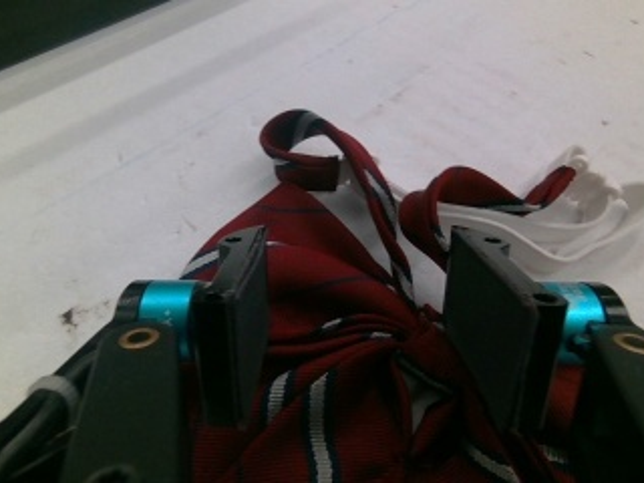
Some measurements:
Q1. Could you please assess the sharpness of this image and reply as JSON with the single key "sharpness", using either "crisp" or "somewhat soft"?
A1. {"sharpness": "somewhat soft"}

Q2. What's the distance to the spot at (188, 220) from the camera position? Tell me briefly.
A2. Roughly 13.6 cm from the viewpoint.

Q3. What's the distance from my viewpoint to the spot at (467, 292)? Tell me briefly.
A3. That's 8.6 cm.

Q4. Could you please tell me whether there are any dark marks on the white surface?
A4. Yes, there are some dark marks on the white surface.

Q5. Tell me the distance from the viewpoint to the spot at (77, 19). Tell me briefly.
A5. The camera is 17.9 cm from the spot at (77, 19).

Q6. Compare the depth of the spot at (498, 111) and the red striped cloth at (333, 333); which is closer to the camera? Tell me briefly.
A6. That's the red striped cloth at (333, 333).

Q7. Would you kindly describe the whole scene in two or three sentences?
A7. A dark red fabric item with grey and navy stripes lies bunched up on a white, slightly marked surface. Two black gripper fingers with bright blue parts are positioned on either side of it. Some white strap-like or cord-like material lies behind the fabric on the right.

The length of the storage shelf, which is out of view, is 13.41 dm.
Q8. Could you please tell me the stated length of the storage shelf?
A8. The storage shelf's stated length is 13.41 dm.

